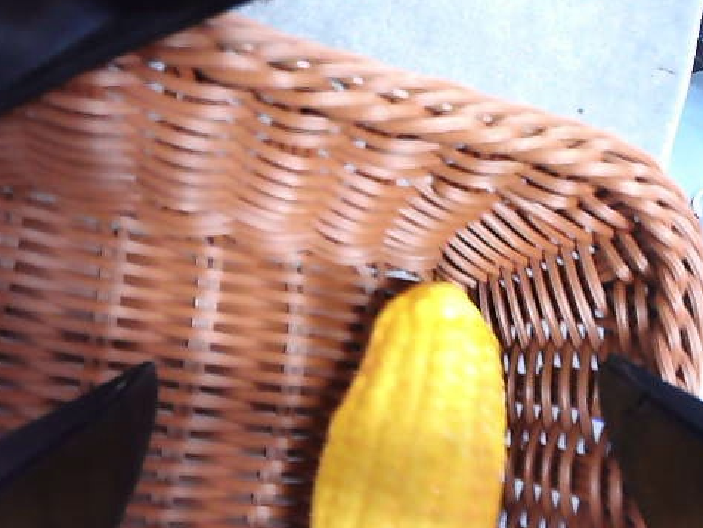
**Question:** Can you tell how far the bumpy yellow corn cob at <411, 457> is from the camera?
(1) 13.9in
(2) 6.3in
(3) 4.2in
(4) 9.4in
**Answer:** 2

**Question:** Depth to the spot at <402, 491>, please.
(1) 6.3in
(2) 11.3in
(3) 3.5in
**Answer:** 1

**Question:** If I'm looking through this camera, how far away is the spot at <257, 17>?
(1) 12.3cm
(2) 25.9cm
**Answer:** 2

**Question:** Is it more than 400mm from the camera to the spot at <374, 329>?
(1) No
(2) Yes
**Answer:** 1

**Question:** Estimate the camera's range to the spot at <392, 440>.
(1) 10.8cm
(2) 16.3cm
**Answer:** 2

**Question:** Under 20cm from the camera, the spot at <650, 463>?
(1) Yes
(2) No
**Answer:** 1

